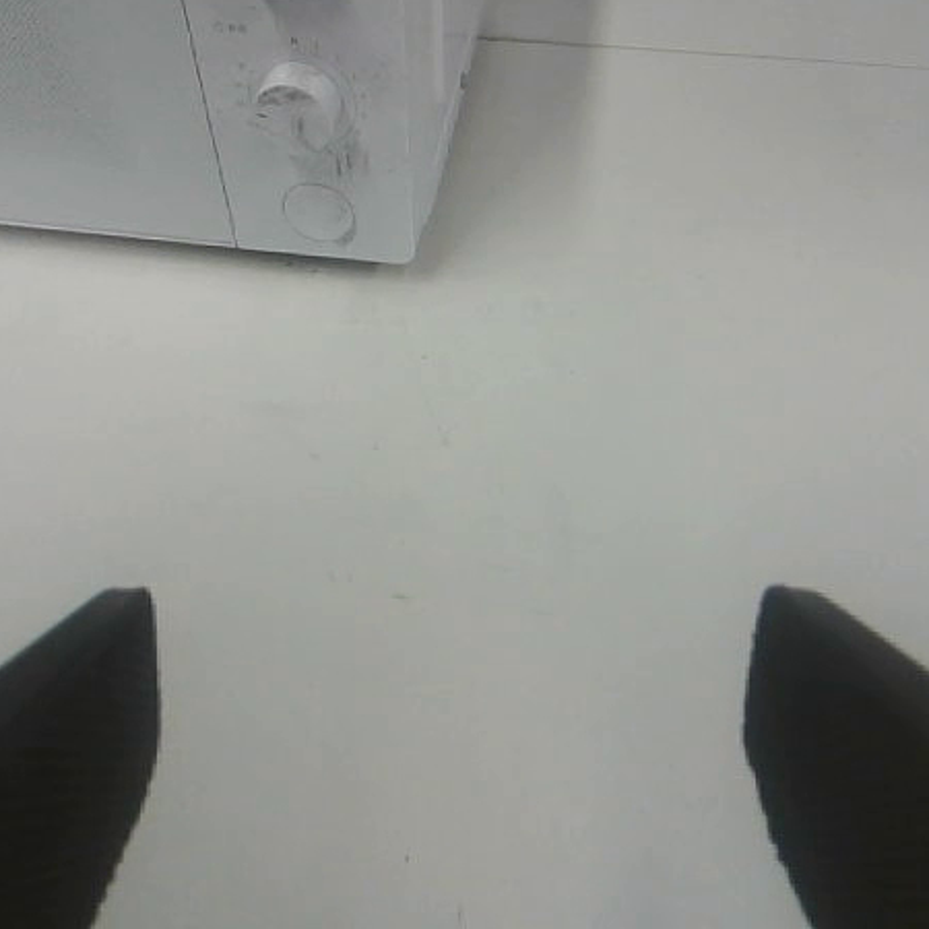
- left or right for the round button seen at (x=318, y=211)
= left
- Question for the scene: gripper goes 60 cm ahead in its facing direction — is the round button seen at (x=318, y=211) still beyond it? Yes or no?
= No
